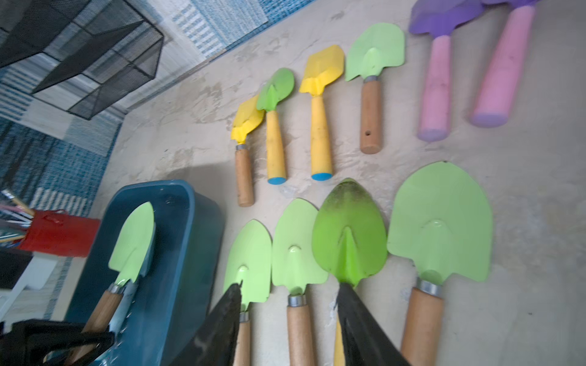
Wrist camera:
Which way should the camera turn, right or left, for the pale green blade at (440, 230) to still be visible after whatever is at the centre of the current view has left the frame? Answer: right
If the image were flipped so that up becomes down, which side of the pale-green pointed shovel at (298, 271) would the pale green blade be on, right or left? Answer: right
